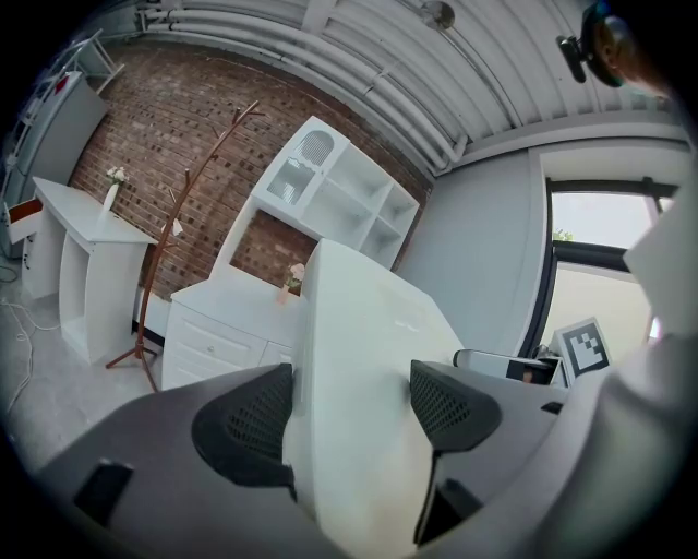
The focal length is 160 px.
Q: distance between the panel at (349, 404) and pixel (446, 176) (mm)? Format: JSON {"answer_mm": 2153}
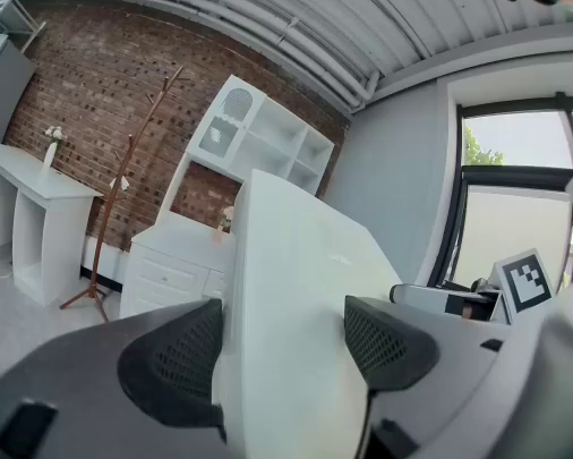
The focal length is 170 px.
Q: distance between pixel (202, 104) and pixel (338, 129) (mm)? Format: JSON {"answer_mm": 1424}
